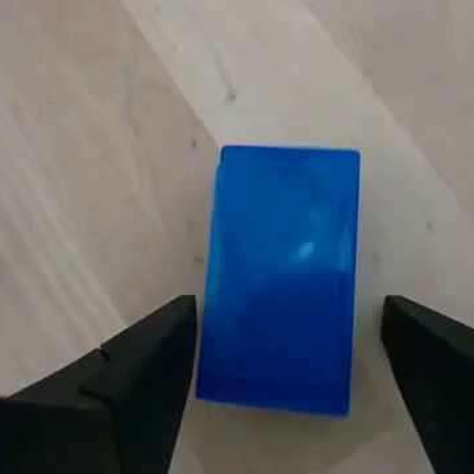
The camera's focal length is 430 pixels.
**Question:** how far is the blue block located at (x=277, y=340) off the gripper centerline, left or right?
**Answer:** Left by 0.5 cm

